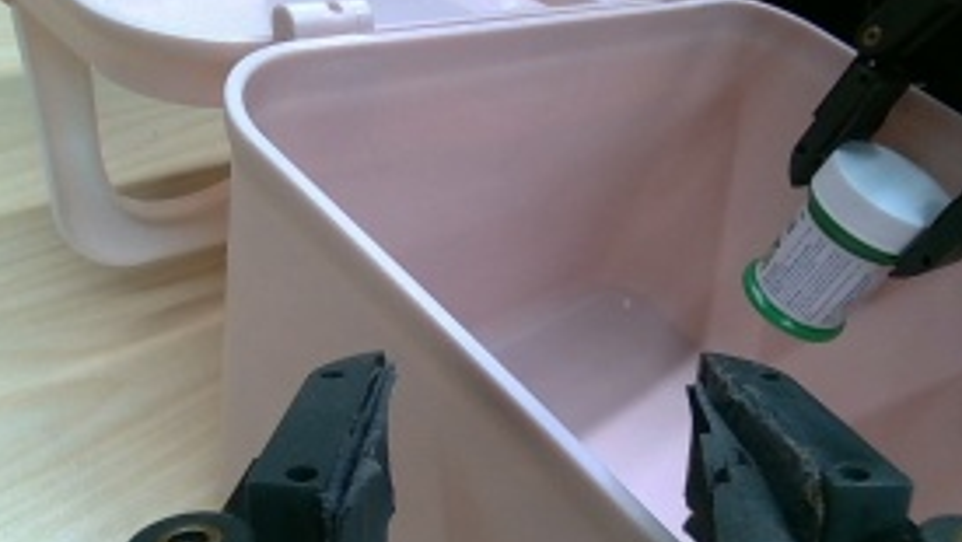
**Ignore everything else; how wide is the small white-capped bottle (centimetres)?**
3.2cm

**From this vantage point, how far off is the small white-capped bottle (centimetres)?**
22.0cm

